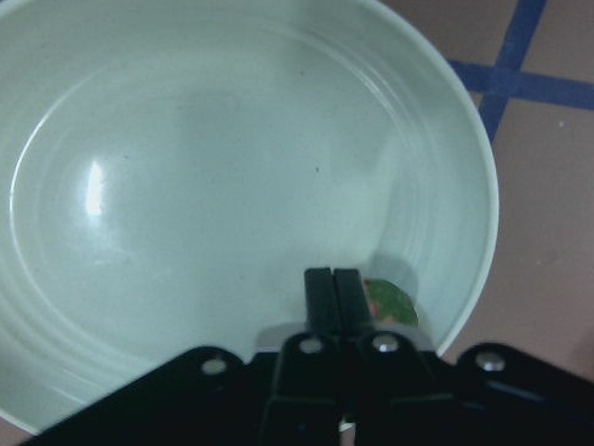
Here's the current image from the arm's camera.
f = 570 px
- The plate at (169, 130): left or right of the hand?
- Left
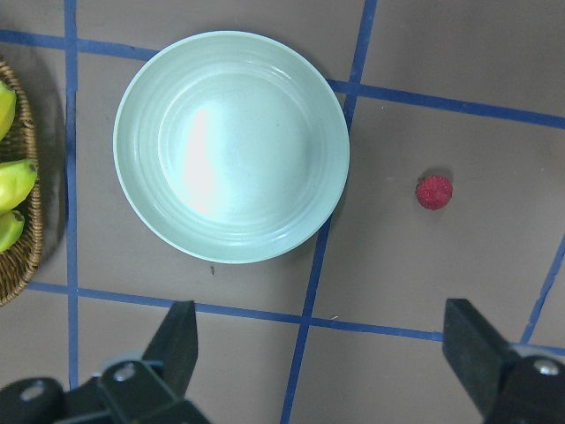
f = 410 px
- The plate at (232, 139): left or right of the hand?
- Left
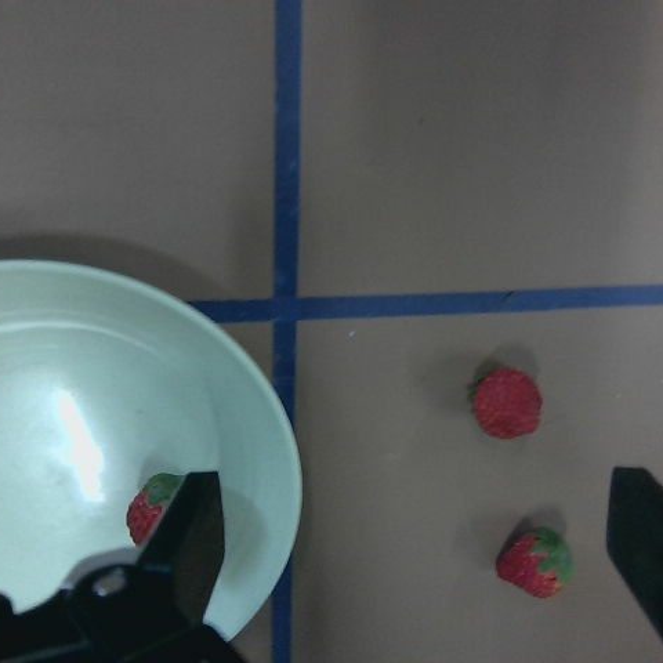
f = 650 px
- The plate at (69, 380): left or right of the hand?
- Left
